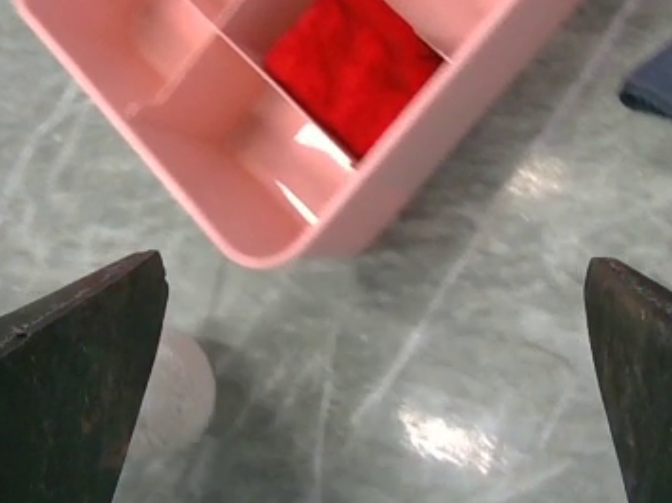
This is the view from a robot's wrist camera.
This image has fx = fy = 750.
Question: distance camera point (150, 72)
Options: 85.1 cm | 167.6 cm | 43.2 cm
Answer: 43.2 cm

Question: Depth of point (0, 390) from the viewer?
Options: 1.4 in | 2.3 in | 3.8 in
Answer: 3.8 in

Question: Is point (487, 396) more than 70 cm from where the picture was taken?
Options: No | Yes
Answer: No

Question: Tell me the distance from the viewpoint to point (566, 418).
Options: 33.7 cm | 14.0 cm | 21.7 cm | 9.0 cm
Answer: 33.7 cm

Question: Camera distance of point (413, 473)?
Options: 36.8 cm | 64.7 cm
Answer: 36.8 cm

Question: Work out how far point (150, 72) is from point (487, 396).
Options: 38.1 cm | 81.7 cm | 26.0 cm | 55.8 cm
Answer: 26.0 cm

